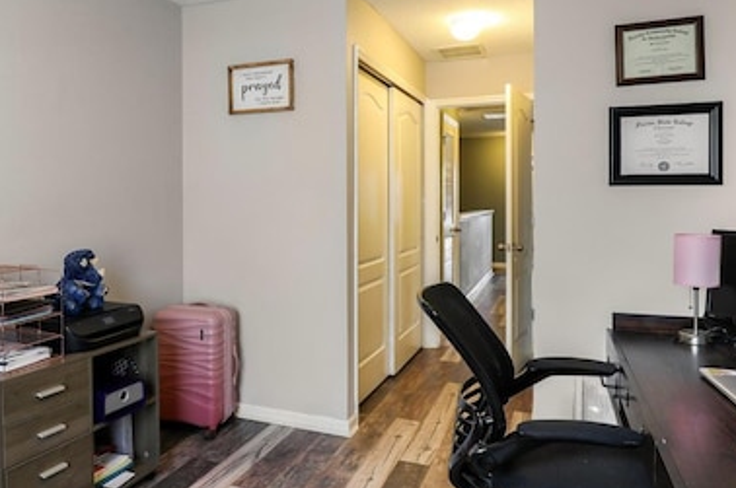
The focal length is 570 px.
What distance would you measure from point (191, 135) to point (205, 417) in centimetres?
163

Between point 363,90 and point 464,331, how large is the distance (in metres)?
2.04

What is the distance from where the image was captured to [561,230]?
112 inches

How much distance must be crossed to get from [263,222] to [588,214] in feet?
5.51

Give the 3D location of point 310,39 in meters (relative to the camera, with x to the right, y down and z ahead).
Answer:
(-0.32, -1.14, 3.06)

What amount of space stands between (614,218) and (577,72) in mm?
694

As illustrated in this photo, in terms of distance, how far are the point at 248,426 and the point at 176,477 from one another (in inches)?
25.9

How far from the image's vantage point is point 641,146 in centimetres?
268

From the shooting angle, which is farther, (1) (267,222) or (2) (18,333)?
(1) (267,222)

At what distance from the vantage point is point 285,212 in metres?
3.19

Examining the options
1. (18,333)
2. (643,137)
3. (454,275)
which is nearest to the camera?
(18,333)

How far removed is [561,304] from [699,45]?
1.27 m

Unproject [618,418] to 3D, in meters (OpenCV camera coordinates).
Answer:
(0.92, 0.64, 2.34)

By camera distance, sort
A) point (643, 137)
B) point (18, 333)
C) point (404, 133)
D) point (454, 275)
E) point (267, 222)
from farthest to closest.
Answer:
1. point (454, 275)
2. point (404, 133)
3. point (267, 222)
4. point (643, 137)
5. point (18, 333)

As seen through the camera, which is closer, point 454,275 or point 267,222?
point 267,222

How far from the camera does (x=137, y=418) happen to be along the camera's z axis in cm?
259

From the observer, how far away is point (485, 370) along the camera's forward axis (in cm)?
168

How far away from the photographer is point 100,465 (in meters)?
2.41

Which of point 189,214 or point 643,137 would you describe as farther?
point 189,214

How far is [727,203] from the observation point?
2.62 metres

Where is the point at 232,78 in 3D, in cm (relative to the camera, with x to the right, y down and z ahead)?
(-80, -98, 320)

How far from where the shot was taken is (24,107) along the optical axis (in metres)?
2.27

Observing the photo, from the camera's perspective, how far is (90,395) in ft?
7.16
